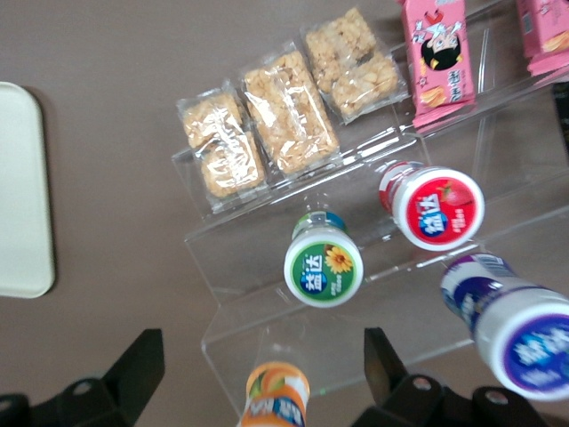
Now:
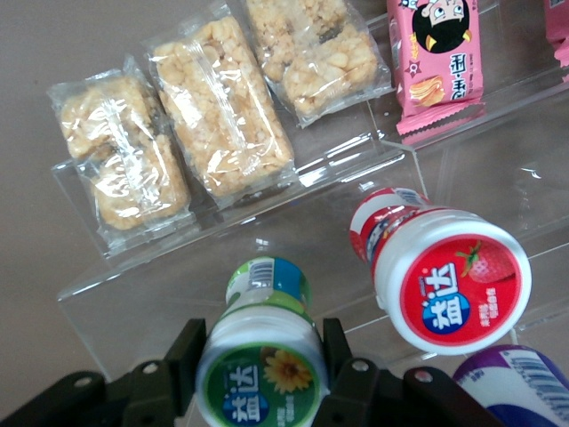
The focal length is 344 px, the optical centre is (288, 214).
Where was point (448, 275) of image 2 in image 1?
[433, 201]
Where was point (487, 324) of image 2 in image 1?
[458, 231]
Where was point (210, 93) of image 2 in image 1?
[282, 102]
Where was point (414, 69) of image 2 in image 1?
[423, 82]
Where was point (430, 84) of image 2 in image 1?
[435, 92]
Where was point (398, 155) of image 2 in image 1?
[411, 140]
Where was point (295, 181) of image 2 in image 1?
[340, 162]
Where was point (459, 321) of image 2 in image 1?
[441, 229]
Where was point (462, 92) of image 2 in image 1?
[458, 96]
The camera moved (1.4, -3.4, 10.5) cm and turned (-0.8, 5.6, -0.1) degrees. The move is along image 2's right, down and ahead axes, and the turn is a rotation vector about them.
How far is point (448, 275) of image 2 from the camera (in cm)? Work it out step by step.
In image 1: (433, 201)
Lens distortion: small
Corrected for the turn = (433, 201) rotated by (0.8, -5.6, 0.1) degrees = (395, 197)
Shift in y = 197 - 275 = -78 px
Pixels from centre = 197 - 214 = -17 px
Depth = (focal length * move down - pixels from centre * move ahead) / shift = (344 * (-3.4) - (-17) * 10.5) / (-78) = (-1169.6 - (-178.5)) / (-78) = -991.1 / (-78) = 12.7 cm
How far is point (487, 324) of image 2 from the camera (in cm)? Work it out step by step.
In image 1: (458, 231)
Lens distortion: small
Corrected for the turn = (458, 231) rotated by (0.8, -5.6, 0.1) degrees = (418, 226)
Shift in y = 226 - 324 = -98 px
Pixels from centre = 226 - 214 = 12 px
Depth = (focal length * move down - pixels from centre * move ahead) / shift = (344 * (-3.4) - 12 * 10.5) / (-98) = (-1169.6 - 126) / (-98) = -1295.6 / (-98) = 13.2 cm
